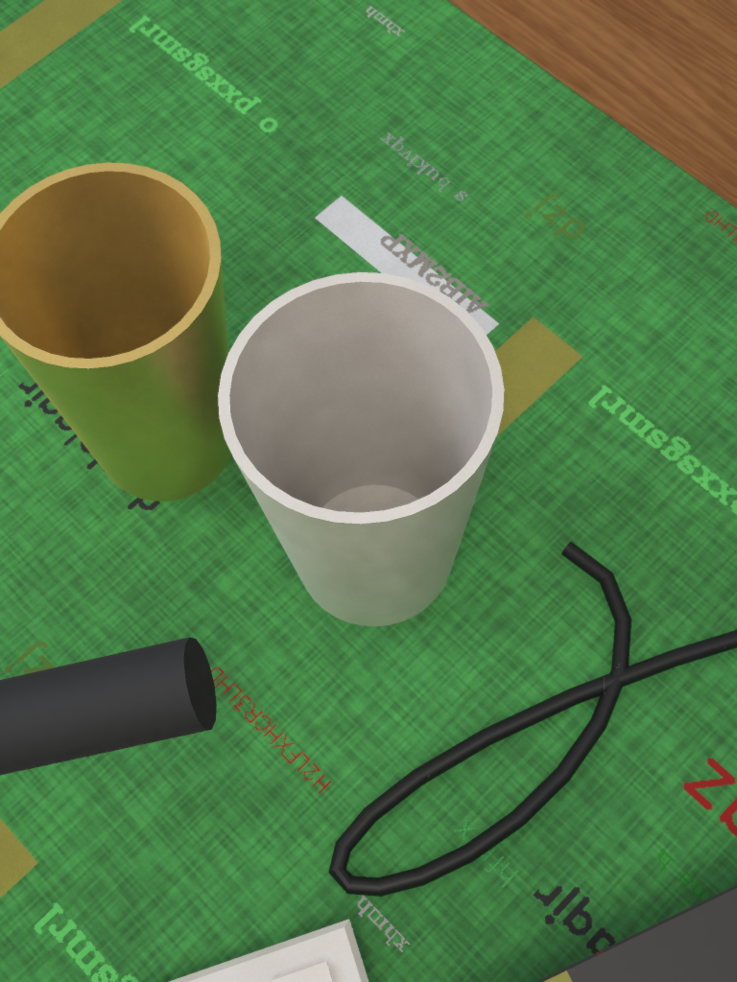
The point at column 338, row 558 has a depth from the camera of fourteen inches.
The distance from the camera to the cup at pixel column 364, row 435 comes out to seventeen inches.
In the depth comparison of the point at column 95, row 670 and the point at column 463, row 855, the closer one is the point at column 95, row 670.
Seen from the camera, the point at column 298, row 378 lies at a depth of fifteen inches.
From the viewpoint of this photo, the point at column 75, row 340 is seventeen inches away.
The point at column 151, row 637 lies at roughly seventeen inches from the camera.
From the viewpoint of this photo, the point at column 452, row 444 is sixteen inches away.
